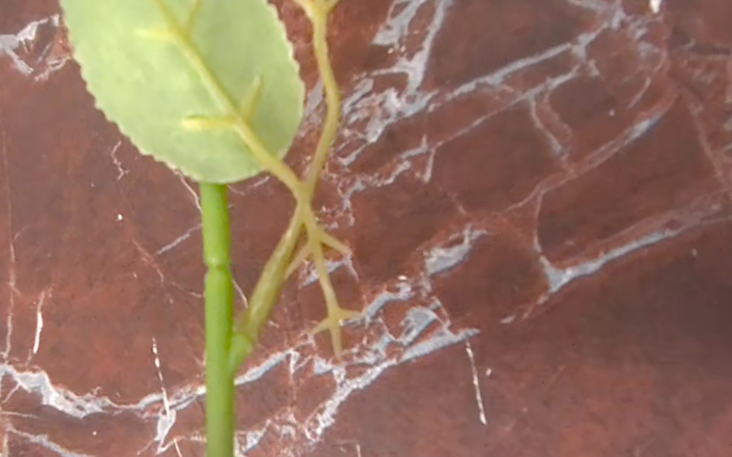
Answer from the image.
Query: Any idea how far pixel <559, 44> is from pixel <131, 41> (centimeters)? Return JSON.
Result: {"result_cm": 13.7}
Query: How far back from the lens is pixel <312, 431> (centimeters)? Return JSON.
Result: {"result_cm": 19.0}
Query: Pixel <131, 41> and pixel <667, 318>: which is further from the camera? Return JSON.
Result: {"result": "pixel <667, 318>"}
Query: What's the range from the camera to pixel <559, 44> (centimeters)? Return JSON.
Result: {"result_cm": 19.7}
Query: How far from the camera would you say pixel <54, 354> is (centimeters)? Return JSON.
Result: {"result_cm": 20.0}
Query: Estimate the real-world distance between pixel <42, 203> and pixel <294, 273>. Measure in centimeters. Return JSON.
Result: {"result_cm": 9.6}
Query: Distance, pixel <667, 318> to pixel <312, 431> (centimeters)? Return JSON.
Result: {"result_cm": 9.7}
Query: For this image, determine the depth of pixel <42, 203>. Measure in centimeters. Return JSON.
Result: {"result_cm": 20.8}
